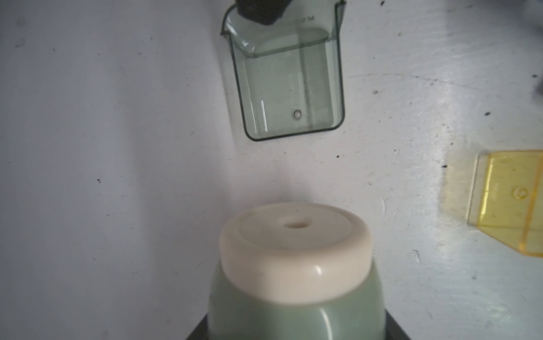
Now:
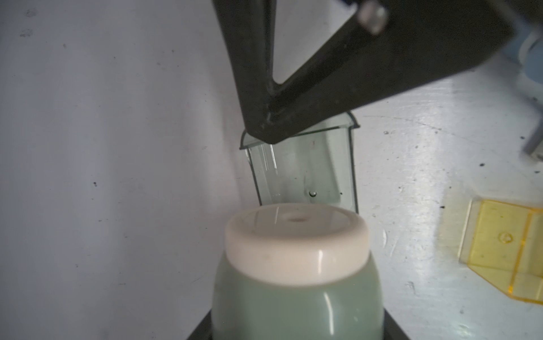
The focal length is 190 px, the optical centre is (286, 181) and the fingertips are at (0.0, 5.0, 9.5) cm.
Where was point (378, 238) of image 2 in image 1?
[377, 208]
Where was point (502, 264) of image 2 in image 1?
[517, 222]
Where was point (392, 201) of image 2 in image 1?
[388, 165]
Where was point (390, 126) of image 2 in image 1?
[379, 84]
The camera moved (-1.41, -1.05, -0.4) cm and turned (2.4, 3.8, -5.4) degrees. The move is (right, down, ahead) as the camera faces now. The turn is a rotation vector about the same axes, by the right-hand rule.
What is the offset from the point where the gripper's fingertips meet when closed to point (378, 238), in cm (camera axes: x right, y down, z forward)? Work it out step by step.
Match in image 1: (377, 208)
Lens distortion: small
With the camera's turn undone = (377, 208) rotated by (-2.4, -3.8, 5.4) degrees = (359, 223)
Shift in x = 359 - 378 = -19 px
Pixels from centre = 359 - 286 = 73 px
Depth = (focal length * move right - pixels from centre * move ahead) / shift = (190 * (-1.41) - 73 * (-0.4)) / (-19) = (-267.9 - (-29.2)) / (-19) = -238.7 / (-19) = 12.6 cm
Right of the camera ≈ 6.0 cm
Down from the camera ≈ 3.5 cm
From the fingertips = (right, down, depth) - fingertips = (6.0, 3.5, 12.6) - (0.0, 5.0, 9.5) = (6.0, -1.5, 3.1) cm
Between the fingers? no
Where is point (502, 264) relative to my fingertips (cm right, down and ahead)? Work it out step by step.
Match in image 1: (517, 222)
Lens distortion: small, but non-square pixels can throw off triangulation
Depth ≈ 11.9 cm
Right of the camera ≈ 13.5 cm
Down from the camera ≈ 4.8 cm
From the fingertips = (right, down, depth) - fingertips = (13.5, 4.8, 11.9) - (0.0, 5.0, 9.5) = (13.5, -0.2, 2.4) cm
Between the fingers? no
